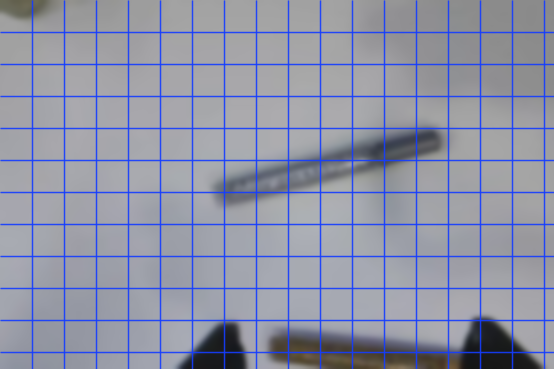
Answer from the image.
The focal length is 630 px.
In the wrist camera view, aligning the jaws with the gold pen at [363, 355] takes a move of 11 mm to the right and 142 mm down.
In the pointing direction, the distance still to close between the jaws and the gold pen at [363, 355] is 177 mm.
